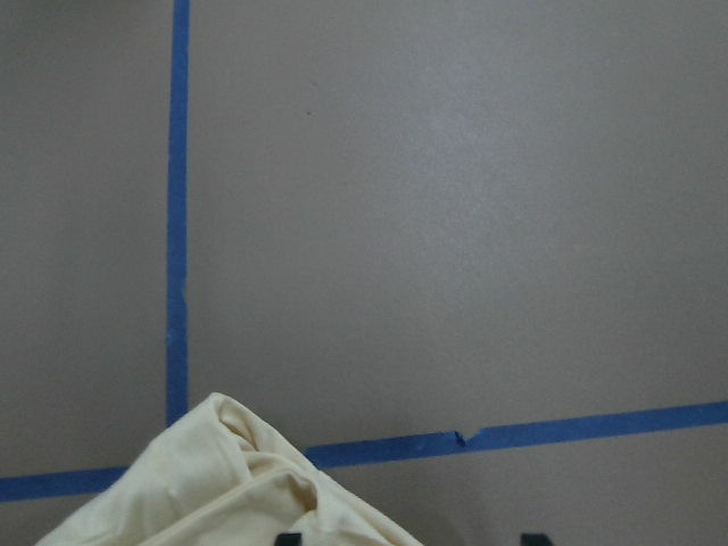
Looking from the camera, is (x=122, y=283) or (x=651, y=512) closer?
(x=651, y=512)

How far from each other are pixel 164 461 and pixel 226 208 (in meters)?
0.13

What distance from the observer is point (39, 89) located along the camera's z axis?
0.30 meters

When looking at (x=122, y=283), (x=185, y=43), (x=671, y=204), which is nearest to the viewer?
(x=122, y=283)

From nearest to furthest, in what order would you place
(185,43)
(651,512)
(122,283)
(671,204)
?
(651,512) < (122,283) < (671,204) < (185,43)

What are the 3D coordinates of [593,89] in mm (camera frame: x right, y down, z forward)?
(135, -108, 310)

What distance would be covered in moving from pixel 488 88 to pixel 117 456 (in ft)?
0.90

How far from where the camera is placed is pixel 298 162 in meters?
0.29

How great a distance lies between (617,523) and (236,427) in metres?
0.17

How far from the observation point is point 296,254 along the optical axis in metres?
0.27

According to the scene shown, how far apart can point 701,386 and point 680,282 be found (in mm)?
52

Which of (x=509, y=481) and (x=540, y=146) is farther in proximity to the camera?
(x=540, y=146)

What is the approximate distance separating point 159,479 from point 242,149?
0.17 m

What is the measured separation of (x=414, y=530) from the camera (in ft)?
0.73

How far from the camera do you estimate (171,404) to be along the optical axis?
240 mm

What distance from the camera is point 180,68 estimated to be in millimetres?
309

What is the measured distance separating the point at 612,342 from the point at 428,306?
91mm

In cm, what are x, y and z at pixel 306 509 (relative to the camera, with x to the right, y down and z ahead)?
(-2.4, 9.7, 21.4)

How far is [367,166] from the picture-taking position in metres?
0.29

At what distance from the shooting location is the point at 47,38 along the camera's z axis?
0.32m

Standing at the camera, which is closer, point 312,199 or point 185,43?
point 312,199

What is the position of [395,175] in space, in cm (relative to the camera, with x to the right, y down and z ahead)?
(1.6, -5.2, 28.6)

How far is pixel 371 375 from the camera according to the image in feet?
0.81
